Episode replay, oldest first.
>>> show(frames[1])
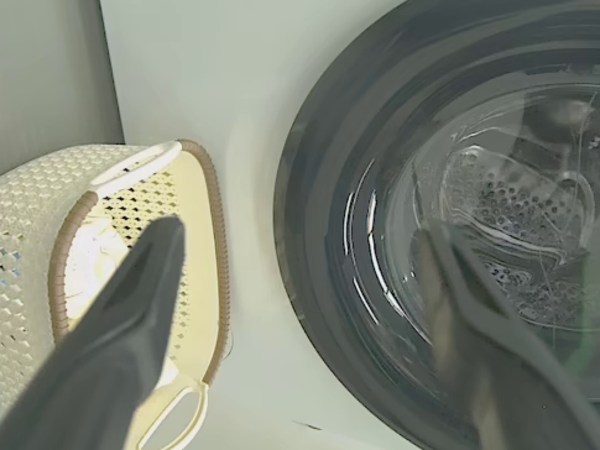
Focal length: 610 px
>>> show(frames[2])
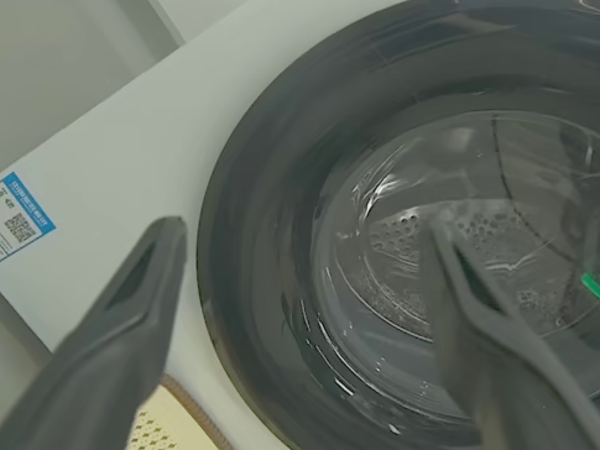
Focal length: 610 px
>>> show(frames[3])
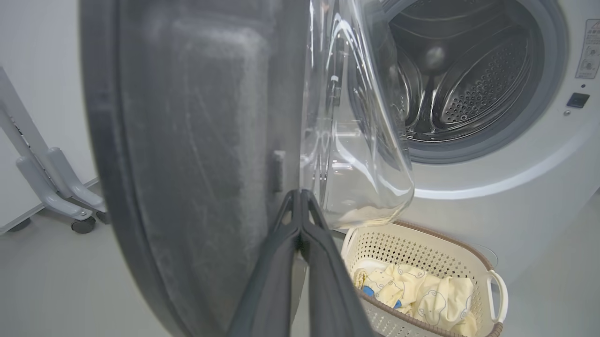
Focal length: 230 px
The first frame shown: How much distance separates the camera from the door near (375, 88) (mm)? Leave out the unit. 469
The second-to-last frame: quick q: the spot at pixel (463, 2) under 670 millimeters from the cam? yes
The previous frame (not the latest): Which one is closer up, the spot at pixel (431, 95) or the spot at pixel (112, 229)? spot at pixel (431, 95)
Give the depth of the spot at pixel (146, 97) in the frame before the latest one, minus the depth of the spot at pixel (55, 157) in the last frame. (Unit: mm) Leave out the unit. -183
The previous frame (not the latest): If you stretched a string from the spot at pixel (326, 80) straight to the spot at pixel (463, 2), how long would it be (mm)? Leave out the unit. 108
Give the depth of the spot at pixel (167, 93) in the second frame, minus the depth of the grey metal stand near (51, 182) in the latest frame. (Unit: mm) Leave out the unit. -211
